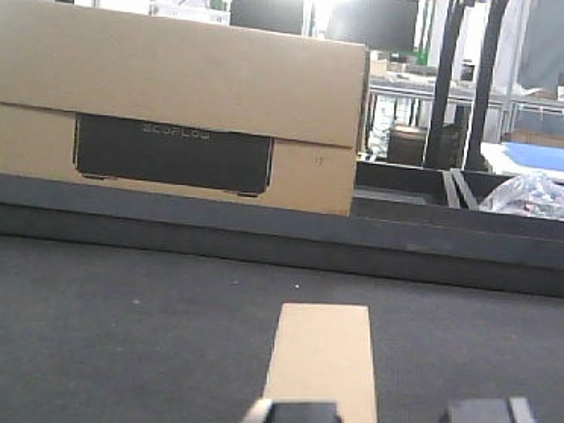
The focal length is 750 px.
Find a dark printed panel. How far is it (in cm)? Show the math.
Position in the image: (175, 155)
Edge pixels: (74, 143), (270, 166)
Apparent span = sqrt((270 - 74)**2 + (166 - 143)**2) = 197 px
Real span ~ 24.9 cm
Depth = focal length * real span / apparent span = 750 * 24.9 / 197 = 94.8 cm
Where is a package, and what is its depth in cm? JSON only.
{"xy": [325, 358], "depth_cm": 38.0}
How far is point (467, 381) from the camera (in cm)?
73.3
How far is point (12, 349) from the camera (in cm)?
67.4
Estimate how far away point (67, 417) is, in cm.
58.0
